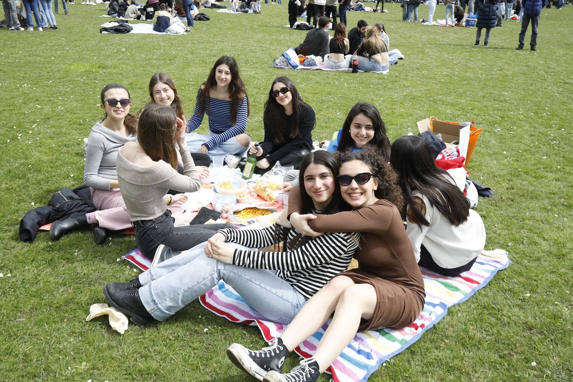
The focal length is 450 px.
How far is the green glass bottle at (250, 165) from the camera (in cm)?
603.9
